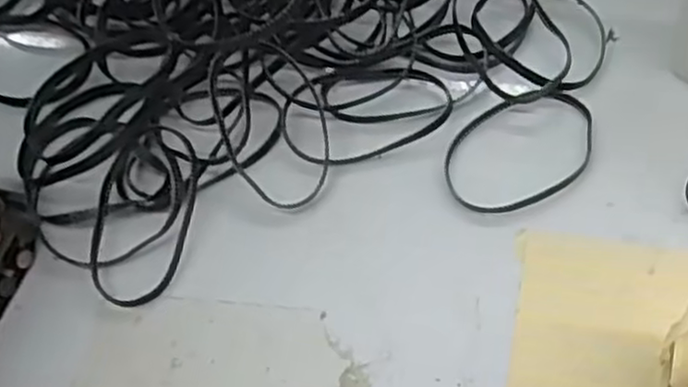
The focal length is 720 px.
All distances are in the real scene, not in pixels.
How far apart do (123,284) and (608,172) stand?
0.655 ft

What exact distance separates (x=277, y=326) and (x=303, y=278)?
2.1cm

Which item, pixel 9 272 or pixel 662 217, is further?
pixel 9 272

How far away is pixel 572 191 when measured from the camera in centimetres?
28.4

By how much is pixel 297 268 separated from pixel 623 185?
0.443 ft

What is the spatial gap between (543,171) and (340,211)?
0.085 metres

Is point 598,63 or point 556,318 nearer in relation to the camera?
point 556,318

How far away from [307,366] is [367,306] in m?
0.031

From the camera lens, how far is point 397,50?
33.3cm

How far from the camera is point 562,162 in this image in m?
0.291

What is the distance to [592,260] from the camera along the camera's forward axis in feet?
0.879

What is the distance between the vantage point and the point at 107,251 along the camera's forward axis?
0.324 m

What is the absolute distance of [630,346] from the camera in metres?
0.245

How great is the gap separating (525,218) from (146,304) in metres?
0.153

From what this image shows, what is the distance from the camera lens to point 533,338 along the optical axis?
0.257 meters

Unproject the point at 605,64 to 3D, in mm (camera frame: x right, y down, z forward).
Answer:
(114, -57, 310)

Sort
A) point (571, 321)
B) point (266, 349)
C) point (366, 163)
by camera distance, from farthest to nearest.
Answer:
1. point (366, 163)
2. point (266, 349)
3. point (571, 321)

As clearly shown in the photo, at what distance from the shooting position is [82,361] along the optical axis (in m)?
0.300

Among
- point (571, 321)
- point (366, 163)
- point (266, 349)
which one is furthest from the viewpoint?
point (366, 163)

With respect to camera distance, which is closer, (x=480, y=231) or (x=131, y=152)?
(x=480, y=231)

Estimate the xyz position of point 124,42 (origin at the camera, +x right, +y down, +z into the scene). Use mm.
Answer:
(-90, -63, 358)

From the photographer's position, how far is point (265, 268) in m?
0.301

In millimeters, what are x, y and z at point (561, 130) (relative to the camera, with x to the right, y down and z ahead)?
(91, -27, 298)
